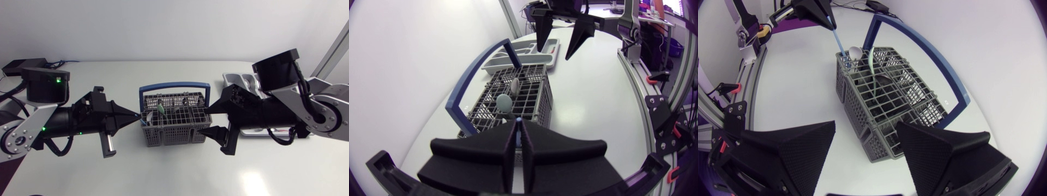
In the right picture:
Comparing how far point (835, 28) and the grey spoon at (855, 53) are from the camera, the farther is the grey spoon at (855, 53).
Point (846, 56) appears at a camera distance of 0.237 meters.
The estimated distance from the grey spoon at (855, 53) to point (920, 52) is 0.474 meters.
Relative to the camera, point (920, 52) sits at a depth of 0.581 meters.
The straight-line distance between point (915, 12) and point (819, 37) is 0.682 meters.
